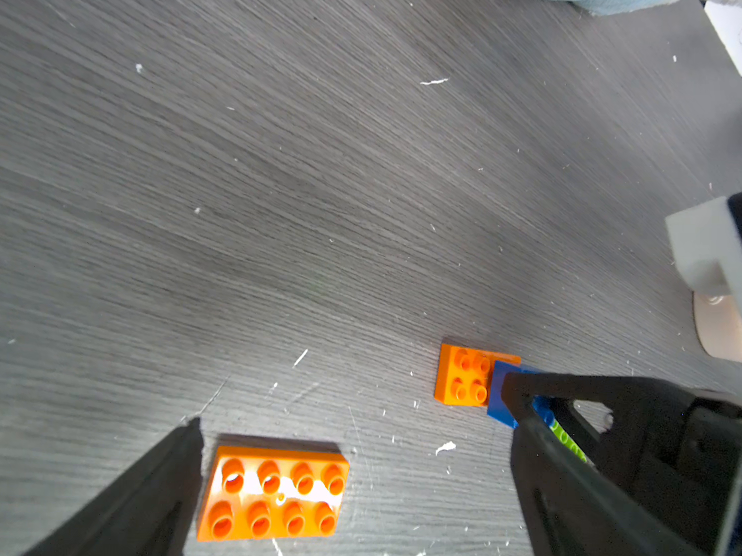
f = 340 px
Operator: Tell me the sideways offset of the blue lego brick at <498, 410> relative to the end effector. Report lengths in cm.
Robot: 8.8 right
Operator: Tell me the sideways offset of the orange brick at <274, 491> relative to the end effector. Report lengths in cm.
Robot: 3.3 left
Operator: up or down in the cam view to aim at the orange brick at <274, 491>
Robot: down
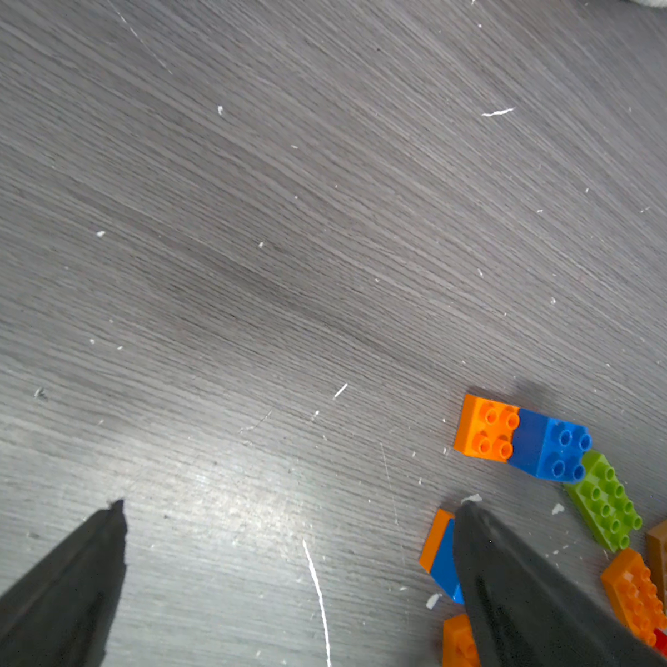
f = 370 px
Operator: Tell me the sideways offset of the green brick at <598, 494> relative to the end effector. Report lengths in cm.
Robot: 20.7 right
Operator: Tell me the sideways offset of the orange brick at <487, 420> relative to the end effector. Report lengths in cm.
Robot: 11.5 right
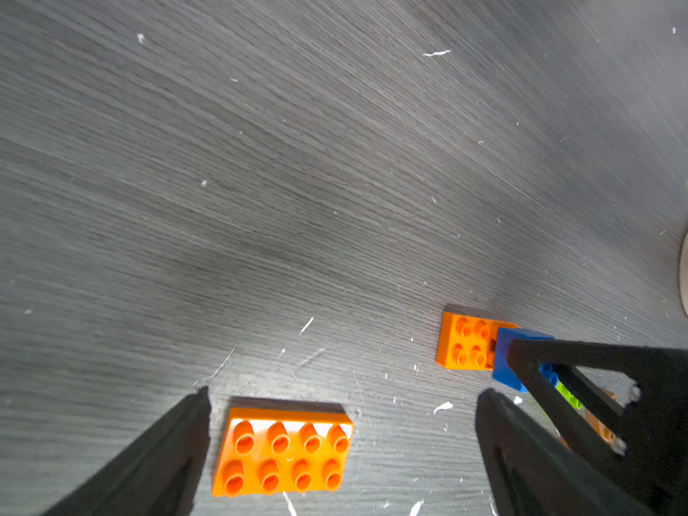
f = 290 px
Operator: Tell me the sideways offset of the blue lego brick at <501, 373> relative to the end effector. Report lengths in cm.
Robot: 10.2 right
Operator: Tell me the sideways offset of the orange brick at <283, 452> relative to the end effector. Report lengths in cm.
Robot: 2.5 left
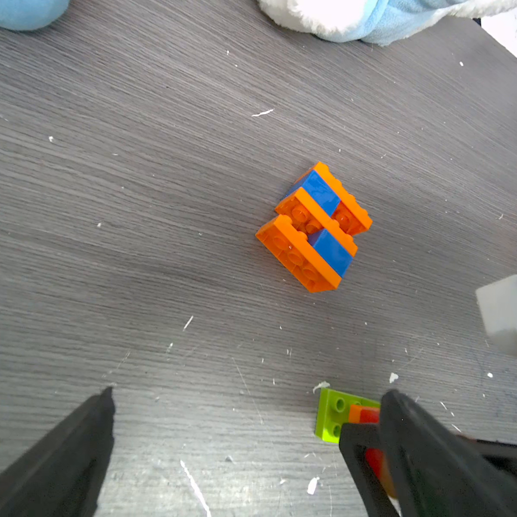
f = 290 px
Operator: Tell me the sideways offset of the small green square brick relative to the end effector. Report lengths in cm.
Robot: 6.8 right
